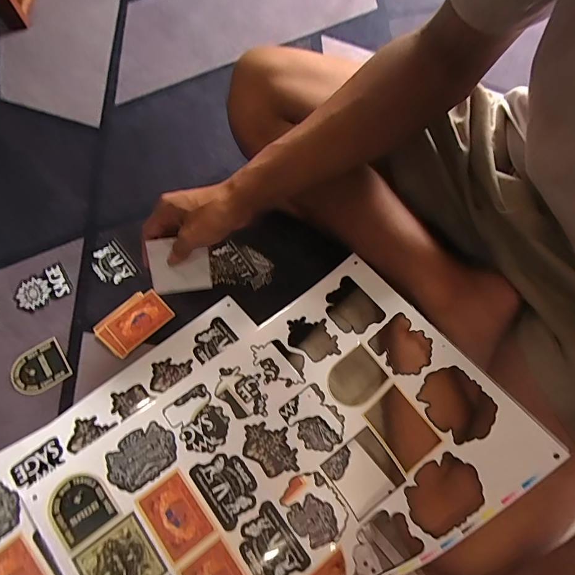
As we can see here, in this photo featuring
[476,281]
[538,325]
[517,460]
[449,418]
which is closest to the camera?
[517,460]

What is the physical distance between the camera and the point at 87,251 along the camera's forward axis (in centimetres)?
56.0

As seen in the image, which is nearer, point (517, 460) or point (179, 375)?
point (517, 460)

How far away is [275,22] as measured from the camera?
0.752 meters

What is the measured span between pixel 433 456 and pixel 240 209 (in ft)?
1.073

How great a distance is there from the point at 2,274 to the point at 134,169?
0.825 ft

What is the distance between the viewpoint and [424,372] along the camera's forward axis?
0.376 metres

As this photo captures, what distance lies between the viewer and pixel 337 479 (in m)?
0.391

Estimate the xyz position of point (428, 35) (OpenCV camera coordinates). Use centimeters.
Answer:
(13.0, -22.5, 34.6)

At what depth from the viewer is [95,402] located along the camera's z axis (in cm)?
43.4

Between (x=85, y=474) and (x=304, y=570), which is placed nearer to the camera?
(x=304, y=570)

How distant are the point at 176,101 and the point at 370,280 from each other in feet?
1.538

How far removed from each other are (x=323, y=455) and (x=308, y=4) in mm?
829

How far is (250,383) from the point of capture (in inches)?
17.30

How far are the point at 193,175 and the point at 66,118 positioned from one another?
246mm

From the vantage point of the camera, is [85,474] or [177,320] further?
[177,320]

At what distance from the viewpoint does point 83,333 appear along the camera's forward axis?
0.507 m

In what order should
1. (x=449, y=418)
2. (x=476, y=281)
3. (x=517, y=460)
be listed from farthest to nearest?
(x=476, y=281)
(x=449, y=418)
(x=517, y=460)

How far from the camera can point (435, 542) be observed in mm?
300

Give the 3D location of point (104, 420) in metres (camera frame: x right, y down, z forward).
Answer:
(-0.215, 0.160, 0.424)

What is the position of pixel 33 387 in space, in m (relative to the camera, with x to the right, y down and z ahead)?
(-0.328, 0.134, 0.477)

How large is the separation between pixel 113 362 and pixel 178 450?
0.509 feet

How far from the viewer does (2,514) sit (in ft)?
1.254
